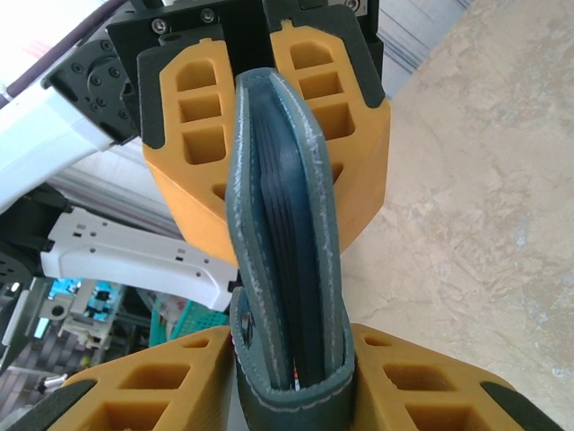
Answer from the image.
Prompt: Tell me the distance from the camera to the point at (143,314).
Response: Seen from the camera, the point at (143,314) lies at a depth of 3469 mm.

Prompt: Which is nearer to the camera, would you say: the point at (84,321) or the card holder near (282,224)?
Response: Weighing the point at (84,321) against the card holder near (282,224) for camera distance, the nearer is the card holder near (282,224).

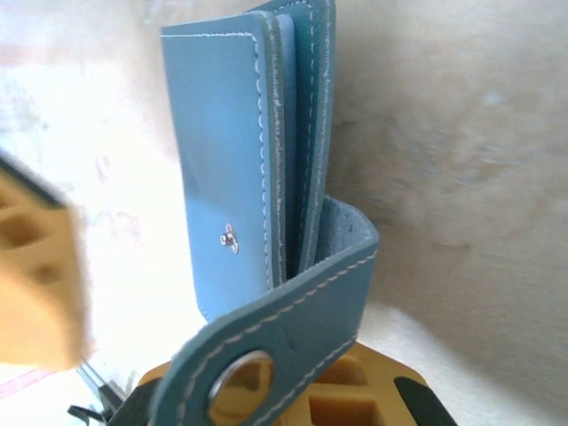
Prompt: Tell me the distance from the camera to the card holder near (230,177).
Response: Seen from the camera, the card holder near (230,177) lies at a depth of 82 mm.

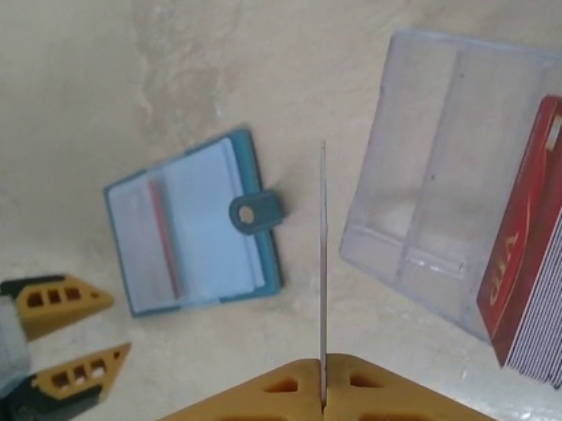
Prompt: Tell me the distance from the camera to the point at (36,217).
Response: Seen from the camera, the point at (36,217) lies at a depth of 504 mm.

